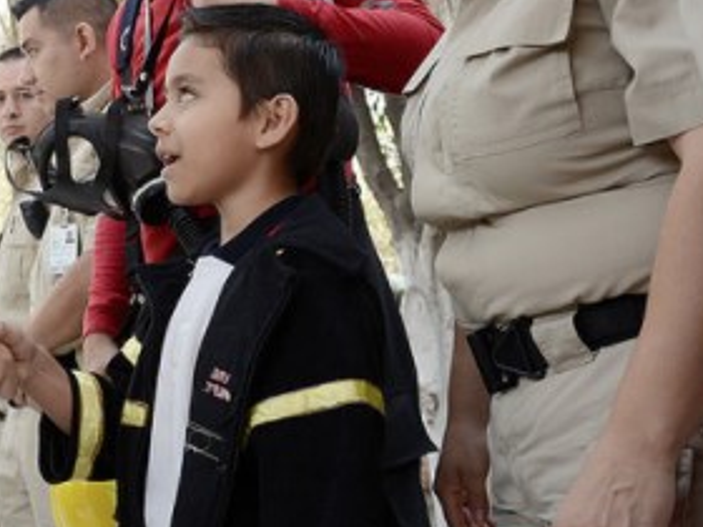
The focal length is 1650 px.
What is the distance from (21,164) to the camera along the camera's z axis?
15.1 feet

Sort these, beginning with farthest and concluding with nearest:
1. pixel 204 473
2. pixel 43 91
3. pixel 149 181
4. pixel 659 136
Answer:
pixel 43 91
pixel 149 181
pixel 204 473
pixel 659 136

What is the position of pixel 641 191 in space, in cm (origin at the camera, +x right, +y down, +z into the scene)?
(34, -9, 201)

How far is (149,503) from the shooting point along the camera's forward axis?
8.56ft

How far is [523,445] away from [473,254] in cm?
25

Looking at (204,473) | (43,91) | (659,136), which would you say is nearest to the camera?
(659,136)

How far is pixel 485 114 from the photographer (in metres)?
2.08

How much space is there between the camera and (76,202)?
10.4 feet

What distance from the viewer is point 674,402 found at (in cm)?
175

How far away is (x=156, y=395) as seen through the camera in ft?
8.73

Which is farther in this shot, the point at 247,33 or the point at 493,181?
the point at 247,33

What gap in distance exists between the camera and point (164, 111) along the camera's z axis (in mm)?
2737

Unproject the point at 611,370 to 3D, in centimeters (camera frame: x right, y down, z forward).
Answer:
(30, 12, 200)

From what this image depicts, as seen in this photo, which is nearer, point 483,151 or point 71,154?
point 483,151

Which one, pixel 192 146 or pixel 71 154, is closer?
pixel 192 146

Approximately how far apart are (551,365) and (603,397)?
90 millimetres

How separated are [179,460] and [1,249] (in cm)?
314

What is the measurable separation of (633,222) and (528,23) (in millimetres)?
270

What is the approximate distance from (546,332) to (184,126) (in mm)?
865

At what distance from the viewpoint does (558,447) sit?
205 cm

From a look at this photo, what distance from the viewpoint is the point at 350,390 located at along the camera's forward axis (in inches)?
95.8

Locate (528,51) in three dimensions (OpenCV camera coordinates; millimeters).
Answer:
(215, -259, 2044)

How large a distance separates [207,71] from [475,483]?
31.2 inches
